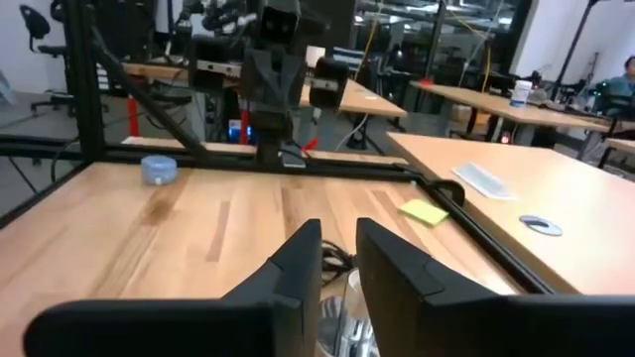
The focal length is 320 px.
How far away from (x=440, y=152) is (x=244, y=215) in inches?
28.87

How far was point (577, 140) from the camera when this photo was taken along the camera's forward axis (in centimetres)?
289.2

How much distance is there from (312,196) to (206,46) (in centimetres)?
35.0

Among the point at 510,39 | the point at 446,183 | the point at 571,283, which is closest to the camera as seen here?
the point at 571,283

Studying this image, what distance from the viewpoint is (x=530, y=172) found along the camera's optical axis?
0.987 metres

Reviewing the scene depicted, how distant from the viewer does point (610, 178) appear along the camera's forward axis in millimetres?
1046

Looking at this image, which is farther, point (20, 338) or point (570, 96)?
point (570, 96)

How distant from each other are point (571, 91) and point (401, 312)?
12.759 ft

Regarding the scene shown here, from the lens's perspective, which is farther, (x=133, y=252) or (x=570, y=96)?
(x=570, y=96)

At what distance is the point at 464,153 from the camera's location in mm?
1073

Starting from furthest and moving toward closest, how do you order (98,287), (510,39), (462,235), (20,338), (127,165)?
(510,39) > (127,165) > (462,235) > (98,287) > (20,338)

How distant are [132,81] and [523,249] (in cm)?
78.7

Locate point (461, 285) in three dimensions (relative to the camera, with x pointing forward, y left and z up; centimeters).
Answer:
(6.4, -2.9, -2.1)

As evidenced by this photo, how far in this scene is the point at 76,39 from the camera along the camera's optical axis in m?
0.597

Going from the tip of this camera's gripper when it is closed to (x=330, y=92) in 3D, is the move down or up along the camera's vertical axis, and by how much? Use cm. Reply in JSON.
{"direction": "up", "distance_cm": 13.0}

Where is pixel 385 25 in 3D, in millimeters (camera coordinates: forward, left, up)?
(3861, -806, 1848)

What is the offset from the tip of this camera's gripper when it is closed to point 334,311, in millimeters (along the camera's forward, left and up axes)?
(240, -8, -123)

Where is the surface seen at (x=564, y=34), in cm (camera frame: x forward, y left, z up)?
(387.6, -296.5, 175.9)

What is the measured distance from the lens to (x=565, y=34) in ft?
12.715

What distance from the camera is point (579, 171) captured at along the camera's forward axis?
107.0 centimetres

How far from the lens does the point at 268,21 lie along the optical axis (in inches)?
14.58

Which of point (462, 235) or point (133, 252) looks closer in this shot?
point (133, 252)

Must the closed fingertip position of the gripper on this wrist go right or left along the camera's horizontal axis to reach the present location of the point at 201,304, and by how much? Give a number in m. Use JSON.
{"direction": "left", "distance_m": 0.023}

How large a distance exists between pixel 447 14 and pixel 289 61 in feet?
14.447

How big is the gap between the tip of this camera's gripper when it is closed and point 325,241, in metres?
0.396

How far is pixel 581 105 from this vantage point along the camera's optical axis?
109.18 inches

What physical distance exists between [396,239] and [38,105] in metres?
3.684
